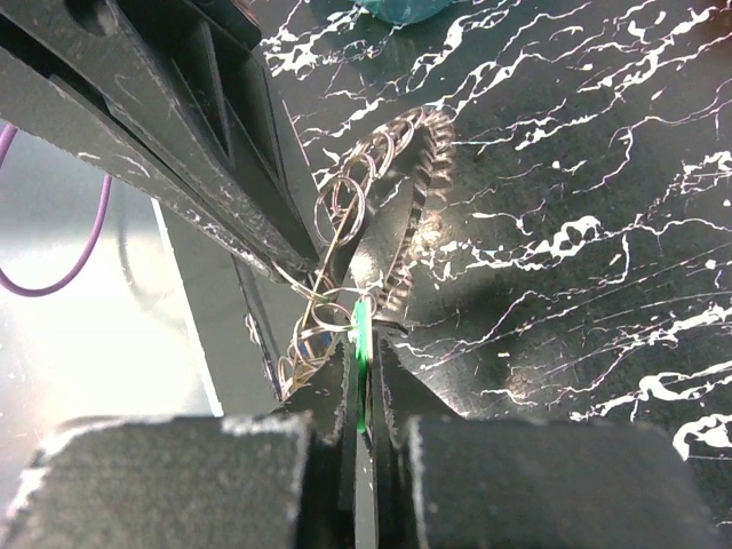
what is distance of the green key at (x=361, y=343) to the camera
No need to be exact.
Roughly 11 cm.

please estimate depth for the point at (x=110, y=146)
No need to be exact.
Roughly 11 cm.

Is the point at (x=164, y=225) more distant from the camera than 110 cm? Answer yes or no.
No.

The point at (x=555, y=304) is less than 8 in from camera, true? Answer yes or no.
No.

